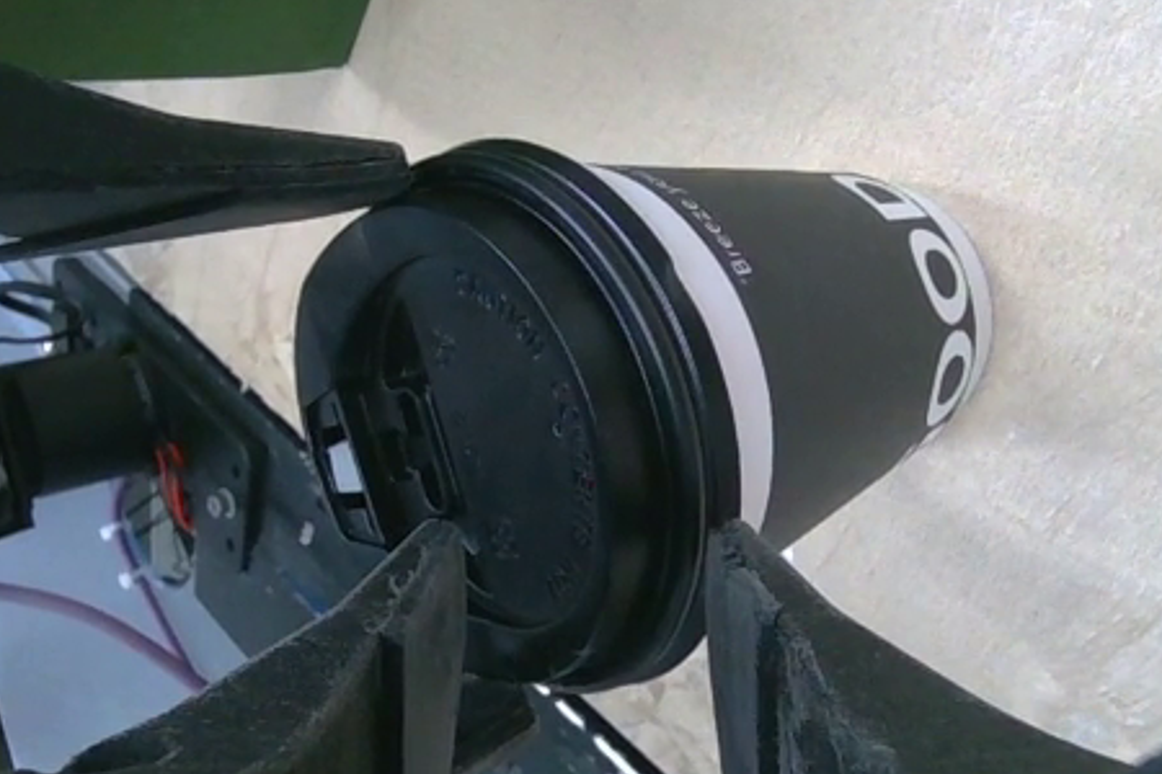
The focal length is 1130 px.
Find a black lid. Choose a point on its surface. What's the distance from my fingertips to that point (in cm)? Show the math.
Where the fingertips would meet: pixel (584, 538), depth ≈ 15.0 cm
Black lid: pixel (497, 424), depth ≈ 16.6 cm
Ahead = object depth − fingertip depth = 16.6 − 15.0 = 1.6 cm
Right of the fingertips ≈ -1.3 cm
Down from the fingertips ≈ -1.5 cm
Straight-line distance = √(ahead² + right² + down²) = √(1.6² + (-1.3)² + (-1.5)²) = 2.5 cm
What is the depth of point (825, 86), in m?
0.251
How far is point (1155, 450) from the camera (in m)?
0.218
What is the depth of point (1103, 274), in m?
0.217
